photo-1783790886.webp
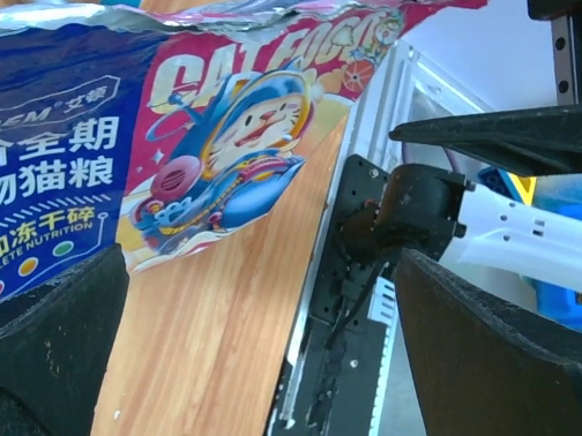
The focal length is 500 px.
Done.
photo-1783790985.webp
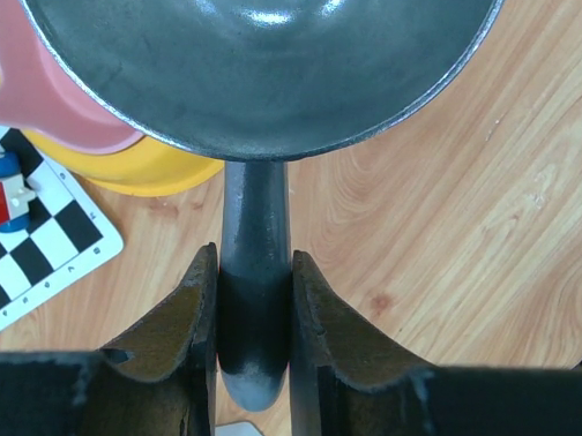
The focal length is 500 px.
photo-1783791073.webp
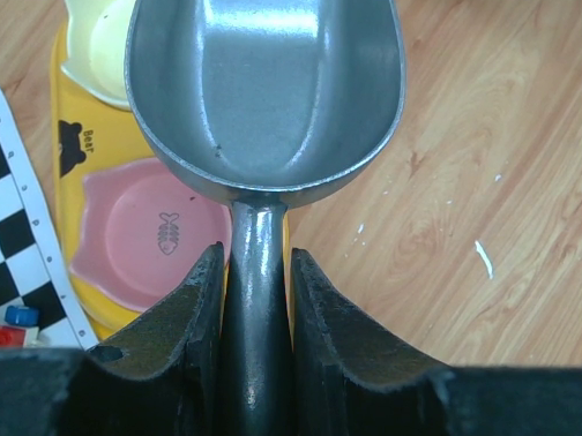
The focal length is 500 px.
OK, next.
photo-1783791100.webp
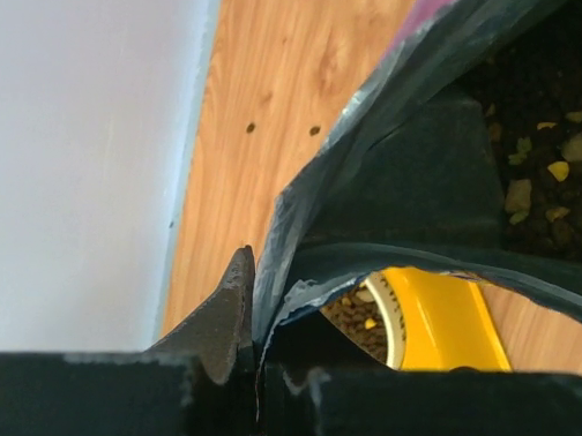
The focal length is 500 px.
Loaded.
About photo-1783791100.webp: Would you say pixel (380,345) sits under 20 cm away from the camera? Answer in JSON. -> {"value": false}
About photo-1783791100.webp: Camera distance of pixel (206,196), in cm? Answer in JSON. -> {"value_cm": 54}
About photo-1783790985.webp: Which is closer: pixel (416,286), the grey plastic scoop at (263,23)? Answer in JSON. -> {"value": "grey plastic scoop at (263,23)"}
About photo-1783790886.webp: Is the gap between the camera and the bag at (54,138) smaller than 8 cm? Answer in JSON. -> {"value": false}
